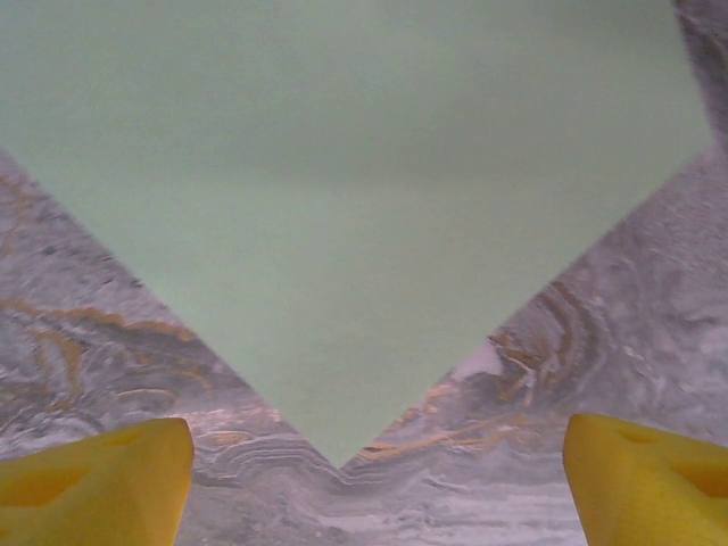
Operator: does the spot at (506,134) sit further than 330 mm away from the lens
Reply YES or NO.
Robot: NO
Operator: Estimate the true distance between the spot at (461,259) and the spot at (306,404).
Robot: It's about 7.3 cm.
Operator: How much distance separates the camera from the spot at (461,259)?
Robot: Around 15.6 cm.
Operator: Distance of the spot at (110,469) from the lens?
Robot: Depth: 6.8 cm.
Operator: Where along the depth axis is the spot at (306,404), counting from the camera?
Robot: The depth is 15.2 cm.
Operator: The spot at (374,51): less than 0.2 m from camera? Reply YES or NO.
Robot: YES
